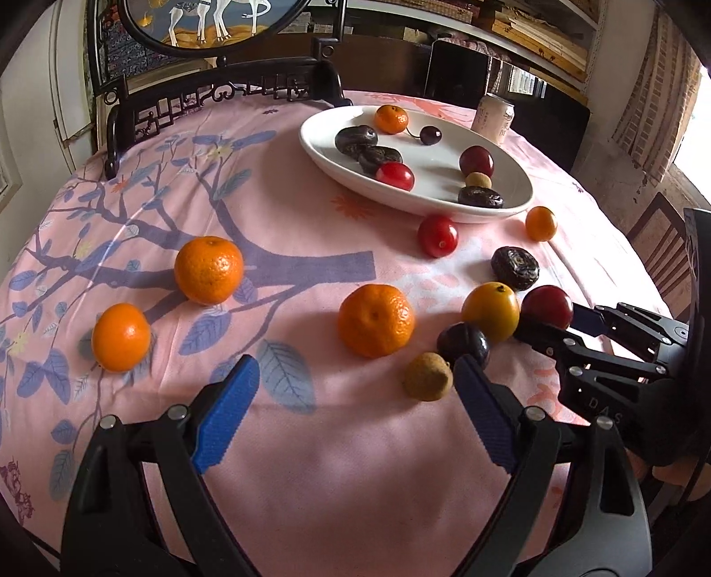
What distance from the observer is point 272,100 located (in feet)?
1.288

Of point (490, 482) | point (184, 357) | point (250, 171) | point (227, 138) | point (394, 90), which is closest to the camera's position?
point (490, 482)

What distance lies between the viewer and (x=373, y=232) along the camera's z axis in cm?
20.0

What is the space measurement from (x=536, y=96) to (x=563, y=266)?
230.2 cm

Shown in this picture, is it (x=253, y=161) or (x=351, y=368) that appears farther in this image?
(x=253, y=161)

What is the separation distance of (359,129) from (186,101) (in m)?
0.294

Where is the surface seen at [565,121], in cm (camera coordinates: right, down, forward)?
(118.6, -92.7, 98.1)

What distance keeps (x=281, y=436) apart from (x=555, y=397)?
16.9cm

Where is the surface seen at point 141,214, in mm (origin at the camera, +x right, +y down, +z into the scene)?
(-201, -68, 193)

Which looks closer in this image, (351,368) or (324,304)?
(351,368)

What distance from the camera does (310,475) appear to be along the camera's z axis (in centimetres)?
10.4

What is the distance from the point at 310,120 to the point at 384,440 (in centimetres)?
29.8

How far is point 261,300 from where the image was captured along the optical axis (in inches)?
6.17

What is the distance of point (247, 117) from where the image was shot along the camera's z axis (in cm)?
34.2

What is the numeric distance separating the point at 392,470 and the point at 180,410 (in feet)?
0.314

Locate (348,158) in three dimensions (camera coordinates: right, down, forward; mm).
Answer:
(-7, -132, 259)

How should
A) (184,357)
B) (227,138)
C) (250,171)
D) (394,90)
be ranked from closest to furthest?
(184,357), (250,171), (227,138), (394,90)

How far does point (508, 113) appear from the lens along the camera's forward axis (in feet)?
1.109

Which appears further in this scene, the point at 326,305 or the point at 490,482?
the point at 326,305

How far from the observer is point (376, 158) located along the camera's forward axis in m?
0.221

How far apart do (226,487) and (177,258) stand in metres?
0.120

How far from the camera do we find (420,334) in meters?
0.156

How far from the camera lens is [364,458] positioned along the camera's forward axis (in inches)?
4.39
